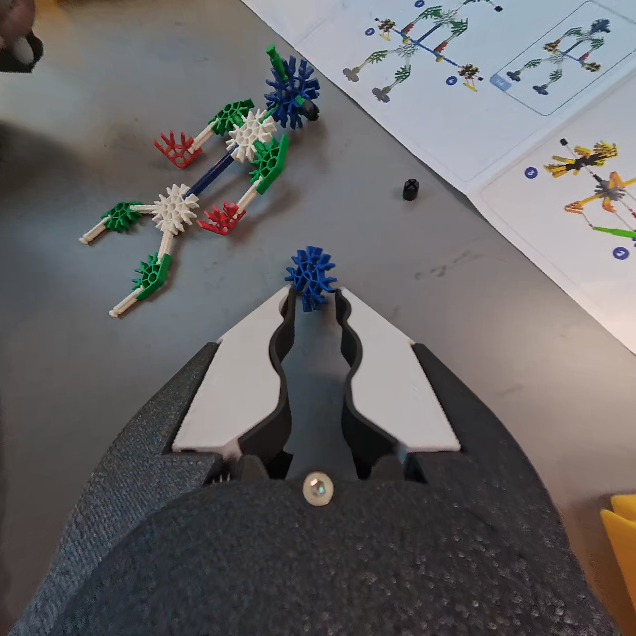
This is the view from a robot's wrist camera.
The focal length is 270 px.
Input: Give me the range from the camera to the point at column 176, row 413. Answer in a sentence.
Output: That's 7.0 cm.
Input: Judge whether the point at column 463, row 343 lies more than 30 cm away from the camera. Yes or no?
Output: No.
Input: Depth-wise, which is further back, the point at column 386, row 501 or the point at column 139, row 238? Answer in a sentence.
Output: My answer is the point at column 139, row 238.
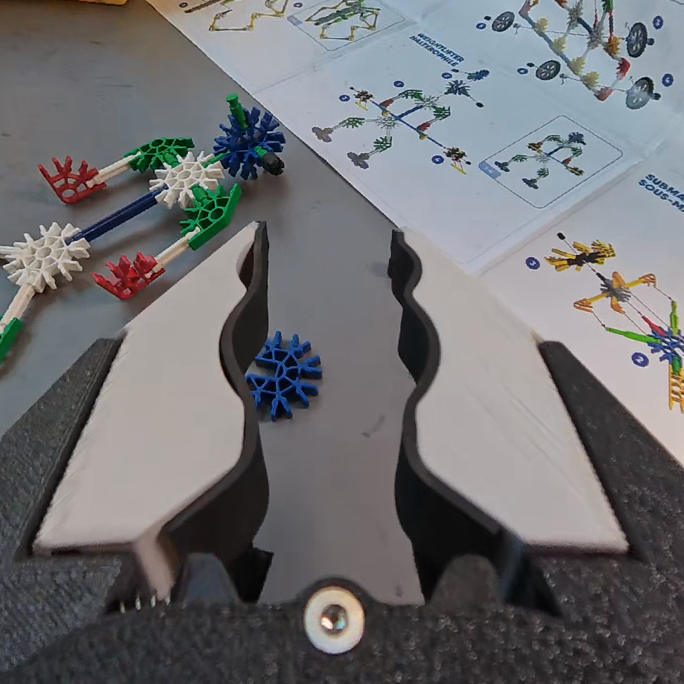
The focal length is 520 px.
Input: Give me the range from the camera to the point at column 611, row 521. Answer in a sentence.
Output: That's 6.9 cm.
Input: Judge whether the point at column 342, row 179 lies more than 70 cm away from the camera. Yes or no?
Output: No.
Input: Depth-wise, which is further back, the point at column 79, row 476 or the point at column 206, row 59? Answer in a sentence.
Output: My answer is the point at column 206, row 59.
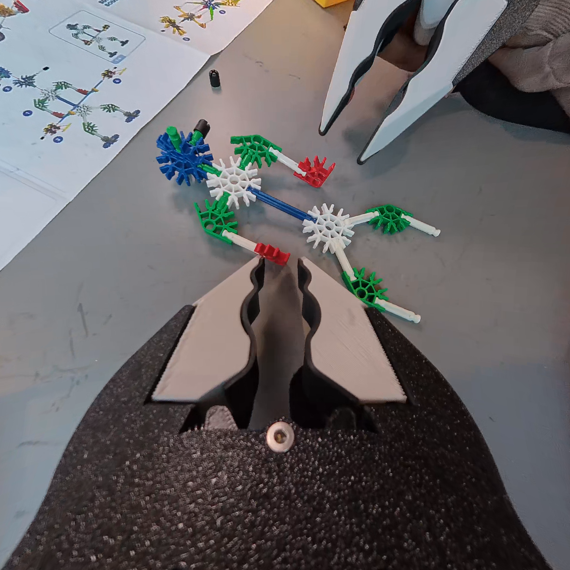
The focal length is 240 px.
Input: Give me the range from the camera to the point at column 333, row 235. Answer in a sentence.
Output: That's 17.5 cm.
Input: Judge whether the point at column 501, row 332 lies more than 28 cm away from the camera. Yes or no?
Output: No.
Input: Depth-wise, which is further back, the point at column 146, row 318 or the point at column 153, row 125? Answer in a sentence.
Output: My answer is the point at column 153, row 125.
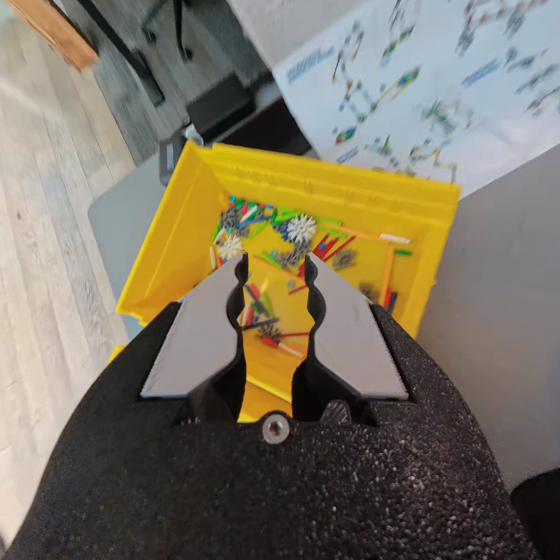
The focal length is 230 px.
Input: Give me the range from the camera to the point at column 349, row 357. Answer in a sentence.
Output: That's 7.3 cm.
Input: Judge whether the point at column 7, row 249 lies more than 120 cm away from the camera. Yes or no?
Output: Yes.
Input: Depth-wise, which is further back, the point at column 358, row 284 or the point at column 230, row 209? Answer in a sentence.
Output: My answer is the point at column 230, row 209.
